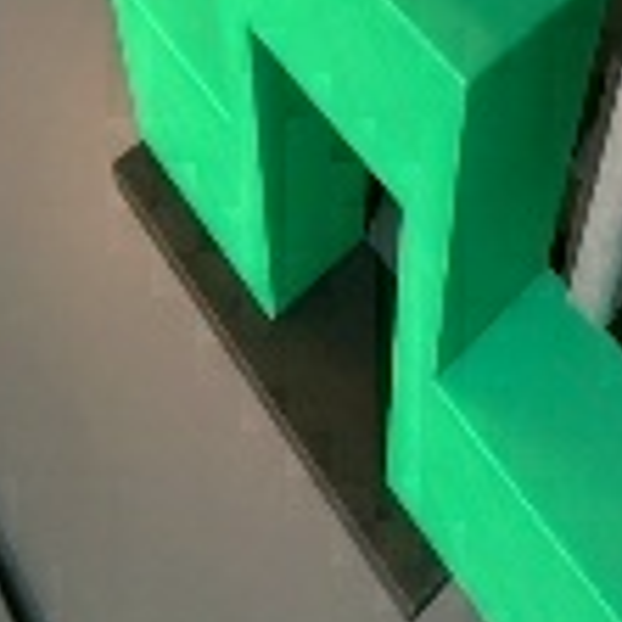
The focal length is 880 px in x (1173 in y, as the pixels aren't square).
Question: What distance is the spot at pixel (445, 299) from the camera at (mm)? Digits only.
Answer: 138

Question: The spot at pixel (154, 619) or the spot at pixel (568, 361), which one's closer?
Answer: spot at pixel (568, 361)

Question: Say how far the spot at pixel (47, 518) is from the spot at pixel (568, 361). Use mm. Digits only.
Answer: 226

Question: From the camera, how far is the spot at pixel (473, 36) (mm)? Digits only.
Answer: 111

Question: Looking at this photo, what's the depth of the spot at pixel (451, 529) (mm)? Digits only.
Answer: 175

